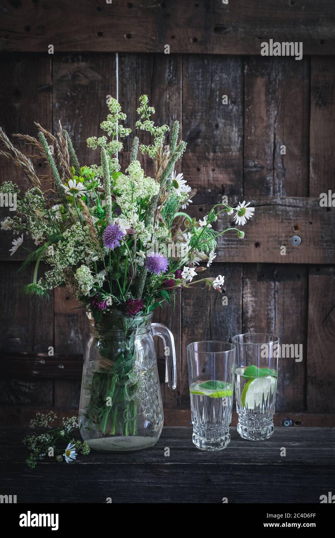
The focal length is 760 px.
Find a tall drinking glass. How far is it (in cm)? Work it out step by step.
Position in the image: (211, 393)
Endpoints: (211, 449), (212, 341)
Apparent size = √((212 - 211)² + (449 - 341)²) = 108 px
Actual size ≈ 14.7 cm
Depth = focal length · actual size / apparent size = 760 · 14.7 / 108 = 103.4 cm
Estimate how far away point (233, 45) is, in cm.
147.5
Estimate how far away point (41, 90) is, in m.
1.50
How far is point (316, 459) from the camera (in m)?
1.03
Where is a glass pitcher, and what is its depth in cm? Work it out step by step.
Position in the image: (123, 382)
Endpoints: (115, 450), (130, 317)
Apparent size = √((130 - 115)² + (450 - 317)²) = 134 px
Actual size ≈ 18.2 cm
Depth = focal length · actual size / apparent size = 760 · 18.2 / 134 = 103.2 cm
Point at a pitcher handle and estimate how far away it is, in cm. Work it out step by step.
Position in the image: (167, 351)
Endpoints: (160, 323), (175, 387)
Apparent size = √((175 - 160)² + (387 - 323)²) = 66 px
Actual size ≈ 9.4 cm
Depth = focal length · actual size / apparent size = 760 · 9.4 / 66 = 108.2 cm
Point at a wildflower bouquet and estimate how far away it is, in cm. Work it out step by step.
Position in the image: (53, 440)
Endpoints: (23, 439), (86, 442)
Apparent size = √((86 - 23)² + (442 - 439)²) = 63 px
Actual size ≈ 9.0 cm
Depth = focal length · actual size / apparent size = 760 · 9.0 / 63 = 108.6 cm
